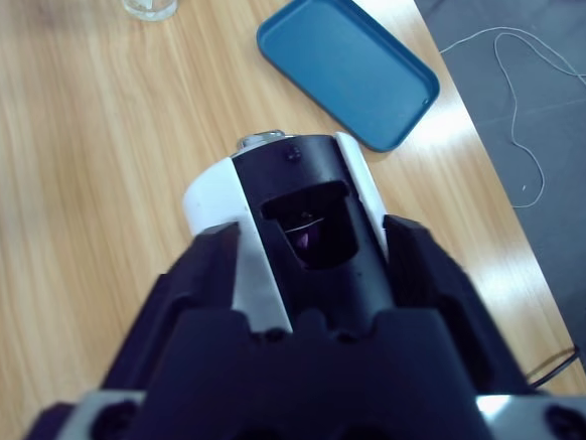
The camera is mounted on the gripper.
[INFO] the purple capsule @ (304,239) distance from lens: 128 millimetres.
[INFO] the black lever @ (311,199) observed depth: 127 millimetres.
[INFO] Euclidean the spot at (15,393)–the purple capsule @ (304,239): 322 millimetres.
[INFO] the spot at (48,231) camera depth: 305 millimetres.
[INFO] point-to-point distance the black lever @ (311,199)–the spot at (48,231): 306 millimetres.
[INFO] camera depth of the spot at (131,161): 340 millimetres.
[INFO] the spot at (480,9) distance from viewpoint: 1607 millimetres.
